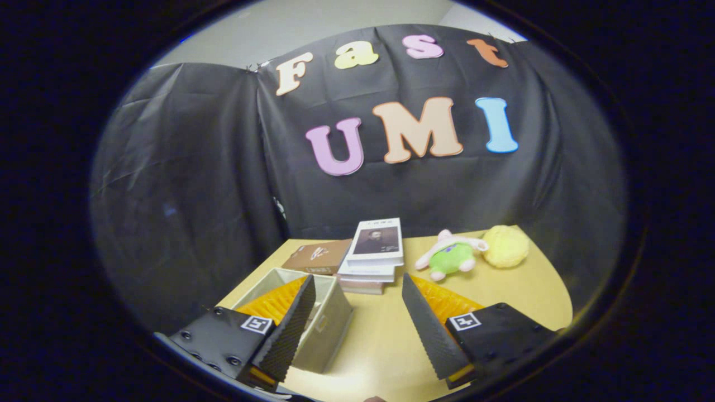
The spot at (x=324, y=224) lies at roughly 111.2 cm from the camera.
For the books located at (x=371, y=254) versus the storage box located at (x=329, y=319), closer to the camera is the storage box.
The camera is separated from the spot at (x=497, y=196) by 71.5 cm.
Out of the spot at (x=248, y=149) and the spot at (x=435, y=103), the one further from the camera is the spot at (x=248, y=149).
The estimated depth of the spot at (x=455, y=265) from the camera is 45.7 cm.
